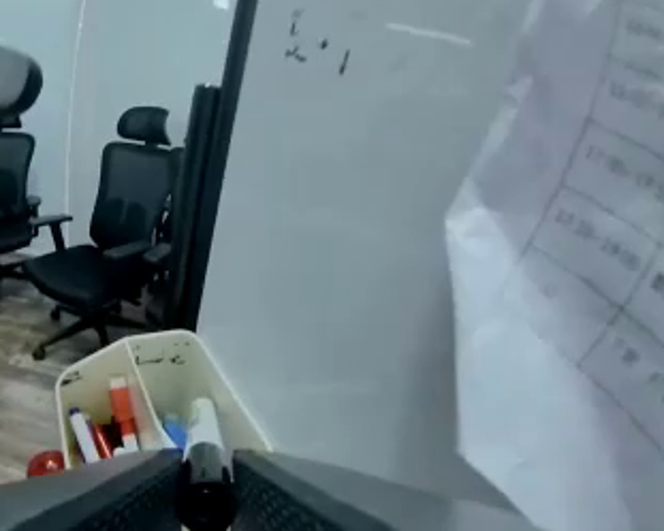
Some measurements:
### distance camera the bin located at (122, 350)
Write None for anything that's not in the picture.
7.0 inches

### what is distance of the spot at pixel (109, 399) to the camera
7.0 inches

